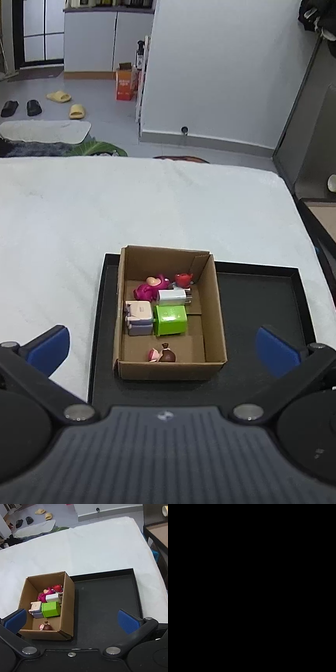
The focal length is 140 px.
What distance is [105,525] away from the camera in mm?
691

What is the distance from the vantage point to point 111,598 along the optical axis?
463 millimetres

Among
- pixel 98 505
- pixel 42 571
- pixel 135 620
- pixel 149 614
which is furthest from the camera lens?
pixel 98 505

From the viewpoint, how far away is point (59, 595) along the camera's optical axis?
0.47 metres

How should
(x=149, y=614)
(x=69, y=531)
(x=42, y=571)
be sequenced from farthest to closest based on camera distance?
(x=69, y=531)
(x=42, y=571)
(x=149, y=614)

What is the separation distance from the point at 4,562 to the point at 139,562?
0.73 meters

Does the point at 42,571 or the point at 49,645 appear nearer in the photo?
the point at 49,645

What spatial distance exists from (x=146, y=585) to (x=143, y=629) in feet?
1.35

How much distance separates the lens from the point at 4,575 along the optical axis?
0.68 m

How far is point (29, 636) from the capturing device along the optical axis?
401mm

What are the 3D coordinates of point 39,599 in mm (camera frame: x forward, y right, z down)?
(489, -156, 44)

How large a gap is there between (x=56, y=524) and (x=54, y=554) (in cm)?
128.8

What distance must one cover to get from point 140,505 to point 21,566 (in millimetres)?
1570

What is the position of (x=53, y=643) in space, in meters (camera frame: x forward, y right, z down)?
(0.422, -0.095, 0.178)

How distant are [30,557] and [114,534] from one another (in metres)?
0.45

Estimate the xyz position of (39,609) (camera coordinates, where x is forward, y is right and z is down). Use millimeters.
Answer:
(441, -144, 72)

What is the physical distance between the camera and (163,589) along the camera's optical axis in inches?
16.76

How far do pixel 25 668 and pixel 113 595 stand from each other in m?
0.44

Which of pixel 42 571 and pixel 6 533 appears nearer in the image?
pixel 42 571

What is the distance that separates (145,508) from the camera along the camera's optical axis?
66.7cm

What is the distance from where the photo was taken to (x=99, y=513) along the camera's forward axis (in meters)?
1.56

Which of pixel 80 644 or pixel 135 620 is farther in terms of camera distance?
pixel 80 644

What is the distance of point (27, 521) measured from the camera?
76.31 inches
